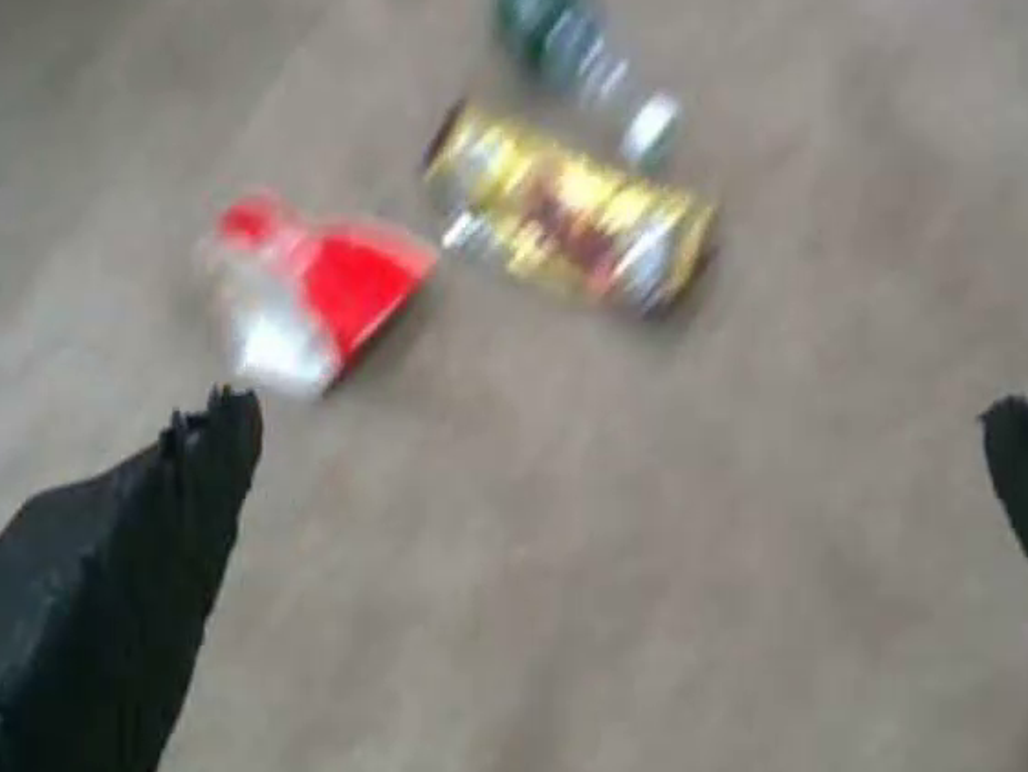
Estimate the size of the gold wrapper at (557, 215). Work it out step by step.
Real size ≈ 20.1 cm
Opposite edges: (425, 162), (697, 272)
Size in pixels = √((697 − 425)² + (272 − 162)²) = 293 px
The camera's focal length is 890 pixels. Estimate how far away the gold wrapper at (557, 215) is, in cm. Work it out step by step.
Depth = focal length × real size / size in pixels = 890 × 20.1 / 293 = 61.1 cm
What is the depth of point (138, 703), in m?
0.091
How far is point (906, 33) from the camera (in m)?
0.667
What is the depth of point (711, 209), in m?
0.580
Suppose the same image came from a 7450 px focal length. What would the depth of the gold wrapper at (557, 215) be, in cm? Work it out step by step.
Depth = focal length × real size / size in pixels = 7450 × 20.1 / 293 = 511.1 cm
